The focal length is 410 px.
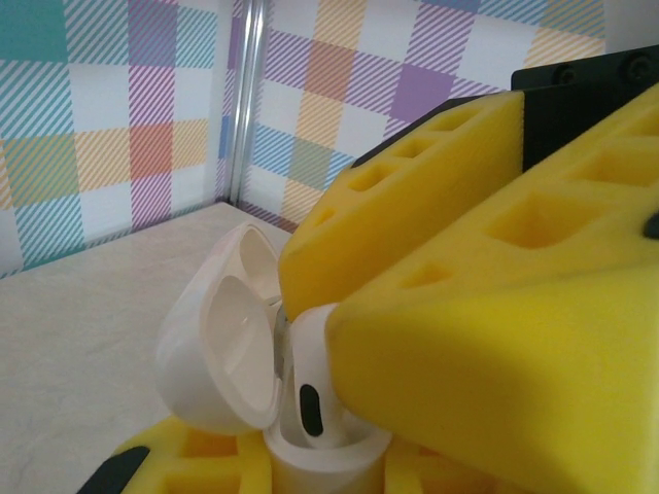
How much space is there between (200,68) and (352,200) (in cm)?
72.5

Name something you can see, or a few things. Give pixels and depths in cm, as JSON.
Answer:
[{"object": "white earbud", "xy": [309, 383], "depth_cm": 6.0}, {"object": "white charging case", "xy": [327, 465], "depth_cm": 5.4}]

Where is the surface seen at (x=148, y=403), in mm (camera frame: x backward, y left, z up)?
(-397, 173, -154)

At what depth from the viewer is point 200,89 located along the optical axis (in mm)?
714

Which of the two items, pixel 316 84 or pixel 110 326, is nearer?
pixel 110 326

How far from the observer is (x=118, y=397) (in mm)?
396

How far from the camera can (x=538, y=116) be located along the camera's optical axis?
8.5 centimetres

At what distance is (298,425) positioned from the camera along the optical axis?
6.0 centimetres

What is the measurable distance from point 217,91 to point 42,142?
0.34 metres

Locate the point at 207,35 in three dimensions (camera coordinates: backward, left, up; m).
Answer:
(-0.681, 0.197, 0.362)

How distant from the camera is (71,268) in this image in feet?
1.81

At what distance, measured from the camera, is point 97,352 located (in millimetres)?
438

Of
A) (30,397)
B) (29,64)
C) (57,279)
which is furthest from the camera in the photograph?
(57,279)

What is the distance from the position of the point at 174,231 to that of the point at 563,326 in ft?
2.37

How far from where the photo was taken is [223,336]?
6.5cm

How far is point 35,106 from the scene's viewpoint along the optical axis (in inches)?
19.17

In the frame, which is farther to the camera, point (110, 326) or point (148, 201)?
point (148, 201)

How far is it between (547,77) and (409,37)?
62.4cm
